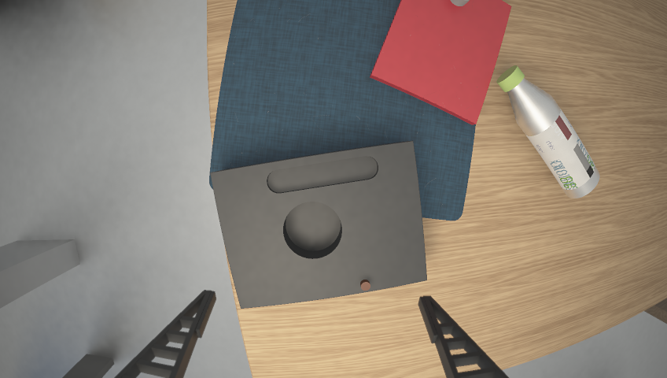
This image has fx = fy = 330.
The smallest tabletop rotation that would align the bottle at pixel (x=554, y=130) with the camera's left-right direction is 44 degrees.
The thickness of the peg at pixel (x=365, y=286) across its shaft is 0.9cm.
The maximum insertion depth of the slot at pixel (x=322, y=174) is 0.6cm.
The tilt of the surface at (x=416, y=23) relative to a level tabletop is 0 degrees.
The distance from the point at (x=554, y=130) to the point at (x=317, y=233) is 27.1cm.
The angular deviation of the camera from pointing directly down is 7 degrees.
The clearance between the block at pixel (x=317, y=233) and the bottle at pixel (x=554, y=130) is 12.0cm.
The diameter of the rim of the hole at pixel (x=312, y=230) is 5.4cm.
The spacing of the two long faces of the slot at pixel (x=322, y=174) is 2.1cm.
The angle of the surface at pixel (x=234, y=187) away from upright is 90 degrees.
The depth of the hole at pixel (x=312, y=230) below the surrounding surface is 2.4cm.
